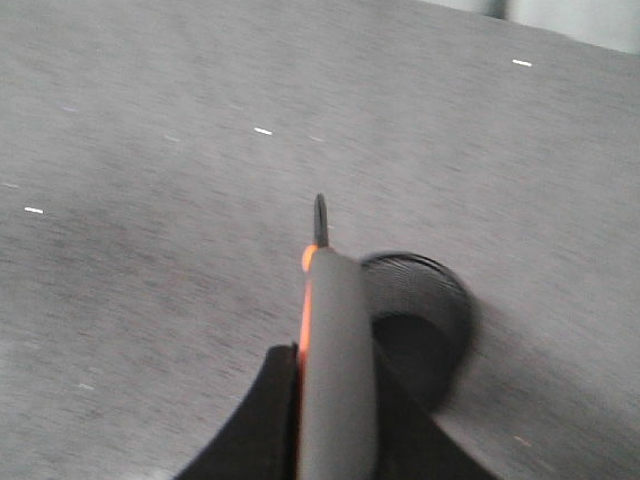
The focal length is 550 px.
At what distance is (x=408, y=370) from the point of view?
0.38m

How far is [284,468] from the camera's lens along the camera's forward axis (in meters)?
0.07

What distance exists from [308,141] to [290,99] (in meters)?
0.06

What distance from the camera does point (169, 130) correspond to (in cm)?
53.7

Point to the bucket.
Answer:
(425,314)

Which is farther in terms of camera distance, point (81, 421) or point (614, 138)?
point (614, 138)

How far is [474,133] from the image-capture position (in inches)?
18.82

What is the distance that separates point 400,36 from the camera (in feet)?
1.80

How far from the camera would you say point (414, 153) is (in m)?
0.48

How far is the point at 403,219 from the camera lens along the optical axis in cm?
44.8

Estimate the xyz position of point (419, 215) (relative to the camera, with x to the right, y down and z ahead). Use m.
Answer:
(0.081, -0.020, 0.447)

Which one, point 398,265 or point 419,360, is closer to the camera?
point 398,265

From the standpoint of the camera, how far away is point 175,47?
0.59m

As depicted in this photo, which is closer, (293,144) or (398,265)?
(398,265)

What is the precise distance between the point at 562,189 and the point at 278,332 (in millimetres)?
250

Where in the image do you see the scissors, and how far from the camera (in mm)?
(336, 348), 86 mm

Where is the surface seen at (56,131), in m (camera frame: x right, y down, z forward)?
(-0.263, -0.109, 0.559)

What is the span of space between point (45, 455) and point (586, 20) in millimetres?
556

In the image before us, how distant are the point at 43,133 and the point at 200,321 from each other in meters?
0.28
